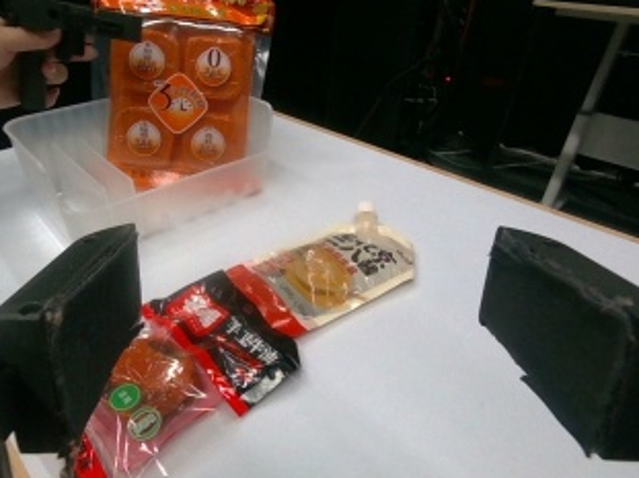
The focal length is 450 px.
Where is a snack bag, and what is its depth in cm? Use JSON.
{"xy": [185, 74], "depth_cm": 46.1}
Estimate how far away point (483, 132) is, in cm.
197.0
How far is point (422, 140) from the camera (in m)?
2.00
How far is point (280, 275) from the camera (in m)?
0.36
